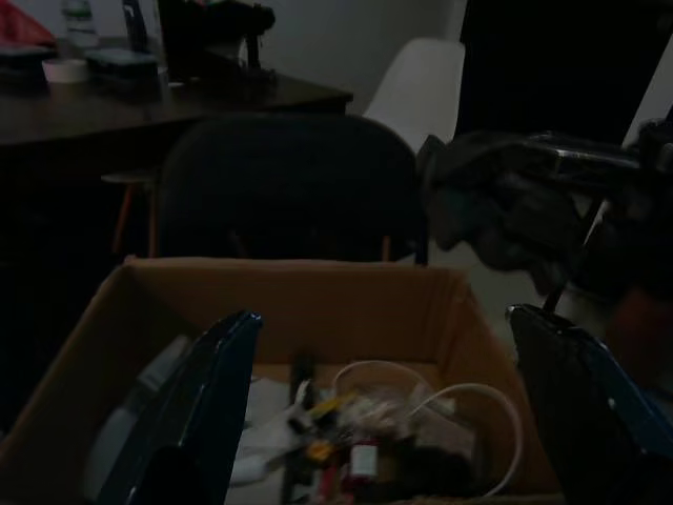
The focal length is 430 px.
Q1. Camera distance of the spot at pixel (608,408)?
A1. 0.070 m

Q2. What's the camera's distance to the spot at pixel (270,73)?
A2. 0.946 m

Q3. Does the spot at pixel (98,91) or the spot at pixel (604,392) sit farther from the camera?
A3. the spot at pixel (98,91)

Q4. Checking: how far is the spot at pixel (216,390) from my camera right now?
A4. 0.076 m

Q5. How far is the spot at pixel (562,400) from where the picture was taken?
A5. 0.084 m

